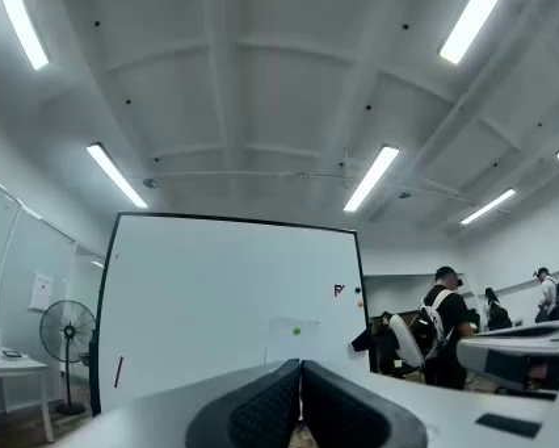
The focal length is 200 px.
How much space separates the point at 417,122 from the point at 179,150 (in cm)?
385.7

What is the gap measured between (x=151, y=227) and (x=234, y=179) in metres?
3.157

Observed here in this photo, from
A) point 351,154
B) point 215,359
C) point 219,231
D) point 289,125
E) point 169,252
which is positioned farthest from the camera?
point 351,154

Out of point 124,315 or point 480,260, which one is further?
point 480,260

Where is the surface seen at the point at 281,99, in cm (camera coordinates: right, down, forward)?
(-0.1, -169.6, 256.1)

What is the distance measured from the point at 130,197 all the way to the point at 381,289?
17.964 ft

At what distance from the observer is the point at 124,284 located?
2.353ft

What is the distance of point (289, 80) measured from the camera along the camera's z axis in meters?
2.316

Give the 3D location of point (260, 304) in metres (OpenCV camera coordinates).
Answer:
(-0.087, 0.339, 0.800)

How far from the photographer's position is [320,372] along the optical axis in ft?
0.252

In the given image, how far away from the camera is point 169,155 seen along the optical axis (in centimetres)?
334.3

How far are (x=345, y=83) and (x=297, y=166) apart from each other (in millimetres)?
1670

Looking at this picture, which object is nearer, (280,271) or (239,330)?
(239,330)

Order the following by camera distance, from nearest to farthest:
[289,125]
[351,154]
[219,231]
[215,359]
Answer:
[215,359] < [219,231] < [289,125] < [351,154]

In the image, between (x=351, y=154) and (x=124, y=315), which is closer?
(x=124, y=315)

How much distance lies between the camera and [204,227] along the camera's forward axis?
919 mm

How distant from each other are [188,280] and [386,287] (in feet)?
16.257

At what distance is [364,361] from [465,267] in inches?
250.83

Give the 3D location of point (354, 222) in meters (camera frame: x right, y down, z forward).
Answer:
(1.915, -0.072, 4.857)

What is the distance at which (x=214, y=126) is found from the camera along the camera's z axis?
9.551 feet

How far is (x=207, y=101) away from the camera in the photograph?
8.324ft

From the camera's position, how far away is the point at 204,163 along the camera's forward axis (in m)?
3.566

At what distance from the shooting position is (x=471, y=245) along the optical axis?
14.094 feet
